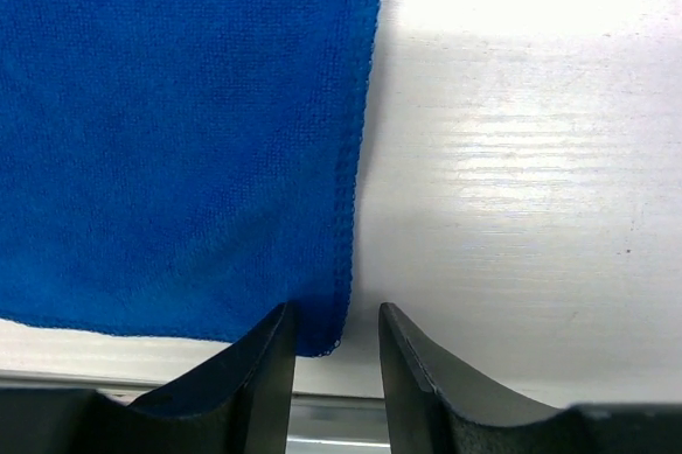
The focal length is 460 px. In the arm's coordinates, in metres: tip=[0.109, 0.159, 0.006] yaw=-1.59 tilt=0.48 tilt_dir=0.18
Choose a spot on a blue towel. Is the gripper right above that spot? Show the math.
Blue towel: pixel (161, 124)
Where the gripper would land: (337, 310)
Error right in the picture: about -0.050 m
Error up in the picture: about 0.060 m
Picture right, in the arm's axes = (cos(yaw), sin(yaw)) = (cos(-1.59), sin(-1.59)) = (-0.019, -1.000)
Picture up, in the arm's axes = (-sin(yaw), cos(yaw)) = (1.000, -0.019)
Move = error right * picture right + error up * picture up = -0.050 * (-0.019, -1.000) + 0.060 * (1.000, -0.019) = (0.061, 0.049) m
New position = tip + move = (0.109, 0.159) + (0.061, 0.049) = (0.170, 0.208) m
Distance to move = sqrt(0.061^2 + 0.049^2) = 0.078 m
Lined up (within 0.02 m)? 0.078 >= 0.02, so no
